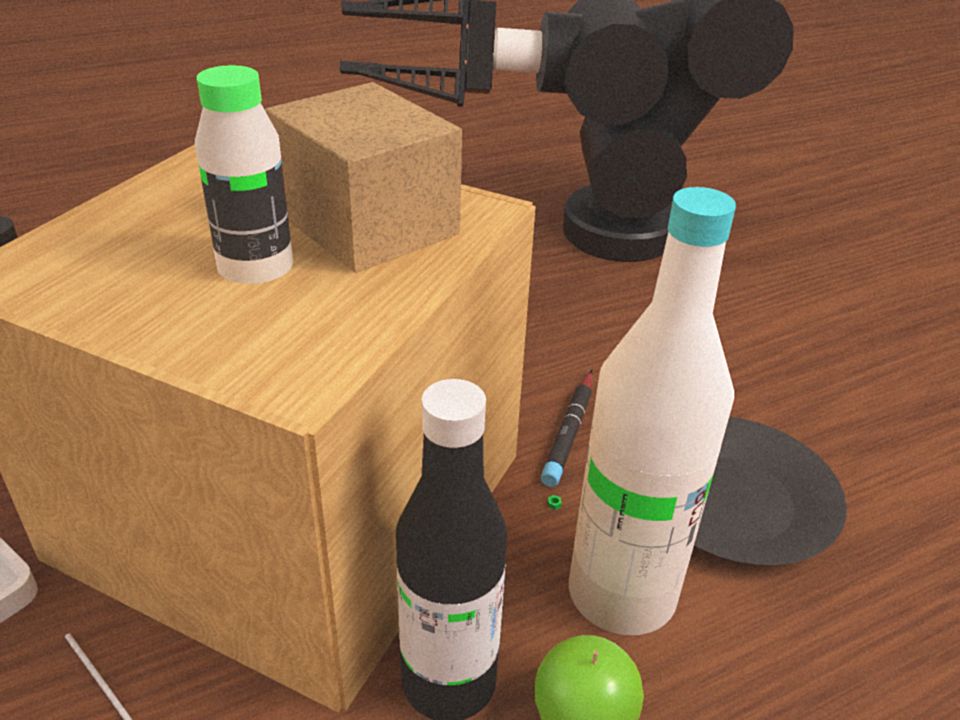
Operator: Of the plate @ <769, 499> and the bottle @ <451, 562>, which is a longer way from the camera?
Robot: The plate.
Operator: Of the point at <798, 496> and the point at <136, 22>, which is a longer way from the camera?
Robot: The point at <136, 22>.
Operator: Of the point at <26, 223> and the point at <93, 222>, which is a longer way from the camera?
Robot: The point at <26, 223>.
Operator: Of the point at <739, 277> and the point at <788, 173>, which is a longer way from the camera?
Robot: The point at <788, 173>.
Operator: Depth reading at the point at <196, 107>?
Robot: Around 126.6 centimetres.
